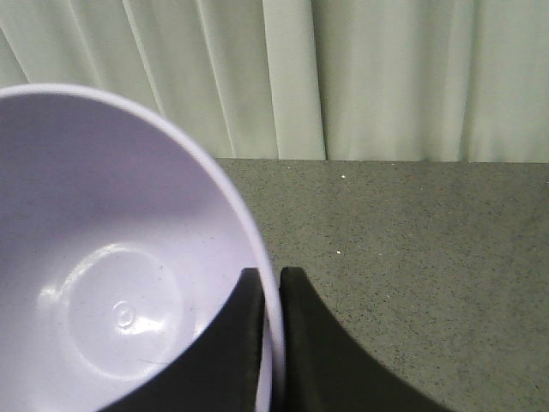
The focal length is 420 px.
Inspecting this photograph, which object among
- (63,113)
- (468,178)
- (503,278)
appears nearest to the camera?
(63,113)

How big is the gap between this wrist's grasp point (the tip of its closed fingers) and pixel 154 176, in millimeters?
62

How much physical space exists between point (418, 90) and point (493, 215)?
0.752 ft

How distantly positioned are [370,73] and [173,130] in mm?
631

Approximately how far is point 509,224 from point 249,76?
0.478 m

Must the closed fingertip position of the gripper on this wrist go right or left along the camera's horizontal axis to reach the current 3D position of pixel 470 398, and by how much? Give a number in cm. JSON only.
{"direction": "right", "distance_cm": 20.1}

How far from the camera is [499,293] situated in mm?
524

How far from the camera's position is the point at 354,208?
69.0cm

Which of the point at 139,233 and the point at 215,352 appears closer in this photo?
the point at 215,352

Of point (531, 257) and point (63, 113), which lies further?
point (531, 257)

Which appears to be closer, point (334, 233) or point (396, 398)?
point (396, 398)

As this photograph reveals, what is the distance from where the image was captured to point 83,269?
17.0 centimetres

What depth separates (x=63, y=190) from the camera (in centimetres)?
15.6

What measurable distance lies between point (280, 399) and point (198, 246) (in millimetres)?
77

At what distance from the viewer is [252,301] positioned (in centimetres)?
9.4

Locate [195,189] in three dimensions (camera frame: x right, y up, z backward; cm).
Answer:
(-2.7, 0.1, -14.5)

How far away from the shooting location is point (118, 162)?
0.147m

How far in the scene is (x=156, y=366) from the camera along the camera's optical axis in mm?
159

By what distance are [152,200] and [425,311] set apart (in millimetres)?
453

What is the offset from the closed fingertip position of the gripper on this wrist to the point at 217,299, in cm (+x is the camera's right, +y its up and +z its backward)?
(-2.1, -0.9, -3.5)

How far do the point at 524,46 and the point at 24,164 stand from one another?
67.6 centimetres

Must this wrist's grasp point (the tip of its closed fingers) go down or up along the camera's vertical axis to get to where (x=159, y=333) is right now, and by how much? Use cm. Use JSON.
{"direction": "down", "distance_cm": 2.4}

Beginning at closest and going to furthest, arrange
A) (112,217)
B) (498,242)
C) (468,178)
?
(112,217), (498,242), (468,178)

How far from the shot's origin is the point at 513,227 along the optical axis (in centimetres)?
60.6

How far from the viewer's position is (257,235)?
0.362 feet

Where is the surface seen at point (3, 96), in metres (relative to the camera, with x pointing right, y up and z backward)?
(-0.075, 0.027, -0.118)

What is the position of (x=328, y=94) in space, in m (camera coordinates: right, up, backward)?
(0.096, 0.173, -0.744)
